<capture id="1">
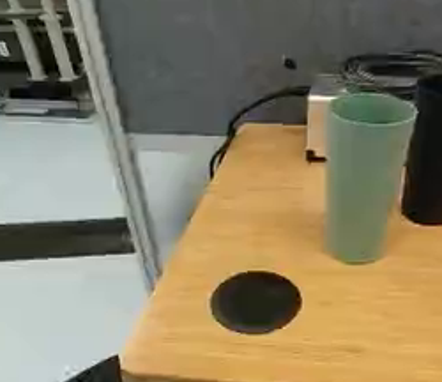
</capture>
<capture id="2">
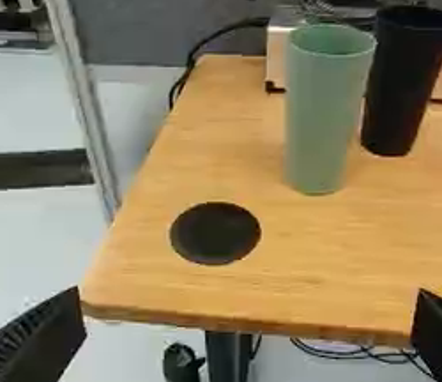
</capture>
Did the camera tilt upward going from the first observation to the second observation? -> no
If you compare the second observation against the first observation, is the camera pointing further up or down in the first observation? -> up
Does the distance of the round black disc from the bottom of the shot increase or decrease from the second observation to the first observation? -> decrease
